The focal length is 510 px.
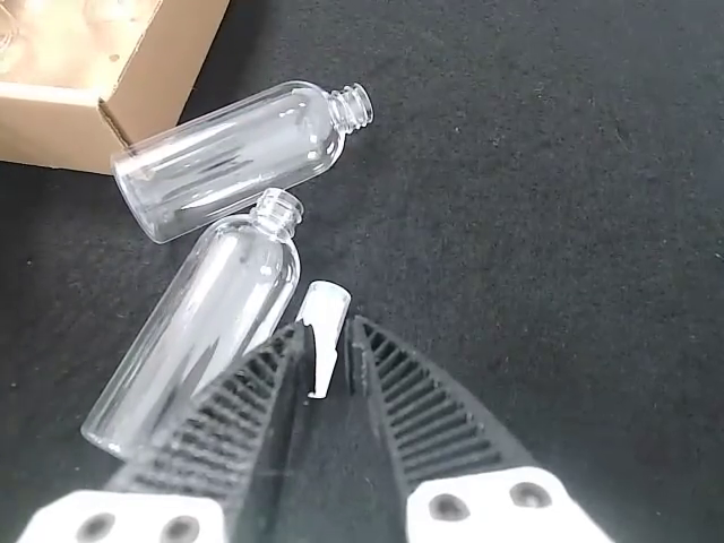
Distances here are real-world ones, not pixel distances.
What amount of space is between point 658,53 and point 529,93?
75 millimetres

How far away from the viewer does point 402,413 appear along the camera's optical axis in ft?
0.341

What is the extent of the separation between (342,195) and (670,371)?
6.05 inches

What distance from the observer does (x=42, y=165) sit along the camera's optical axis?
0.825 ft

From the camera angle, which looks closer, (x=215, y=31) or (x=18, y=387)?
(x=18, y=387)

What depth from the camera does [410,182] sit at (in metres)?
0.239

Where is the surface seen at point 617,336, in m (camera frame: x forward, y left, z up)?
(0.203, -0.097, -0.026)

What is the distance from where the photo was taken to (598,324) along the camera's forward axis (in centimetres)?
20.5

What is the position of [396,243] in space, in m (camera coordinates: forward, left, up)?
(0.225, -0.011, 0.013)

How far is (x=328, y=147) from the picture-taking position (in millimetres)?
216

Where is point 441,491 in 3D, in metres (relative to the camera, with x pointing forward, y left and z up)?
(0.081, -0.011, -0.035)

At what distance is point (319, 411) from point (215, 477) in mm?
111

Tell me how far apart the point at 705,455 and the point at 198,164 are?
0.719 feet

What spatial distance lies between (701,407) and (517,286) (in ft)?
0.260

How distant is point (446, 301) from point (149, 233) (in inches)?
4.93

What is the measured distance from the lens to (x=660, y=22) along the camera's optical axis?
0.912ft

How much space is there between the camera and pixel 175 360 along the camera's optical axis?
169 mm

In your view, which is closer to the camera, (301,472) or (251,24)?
(301,472)

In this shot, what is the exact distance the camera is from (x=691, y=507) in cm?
17.5

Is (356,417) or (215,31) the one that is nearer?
(356,417)

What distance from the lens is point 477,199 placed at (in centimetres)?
23.3
